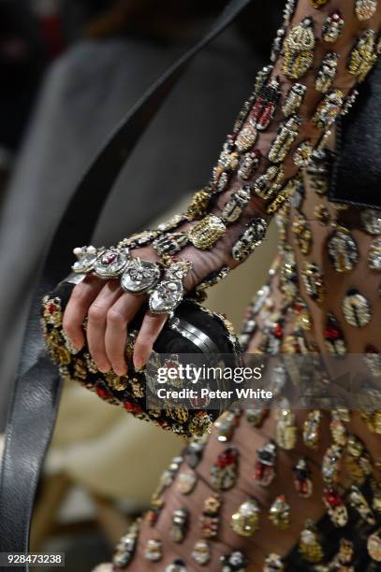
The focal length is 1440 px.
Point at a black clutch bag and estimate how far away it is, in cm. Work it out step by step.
Pixel: (167, 353)
Edges: (45, 338), (221, 383)
Size in the image = √((221 − 45)² + (383 − 338)²) = 182 px
True size ≈ 14.4 cm
Distance from the camera = focal length × true size / size in the image = 1440 × 14.4 / 182 = 113.9 cm
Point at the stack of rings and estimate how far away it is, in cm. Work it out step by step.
Pixel: (137, 275)
Edges: (74, 252), (183, 292)
Size in the image = √((183 − 74)² + (292 − 252)²) = 116 px
True size ≈ 9.1 cm
Distance from the camera = focal length × true size / size in the image = 1440 × 9.1 / 116 = 113.0 cm
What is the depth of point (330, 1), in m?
1.114
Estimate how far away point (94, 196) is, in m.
1.406
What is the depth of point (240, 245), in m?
1.148
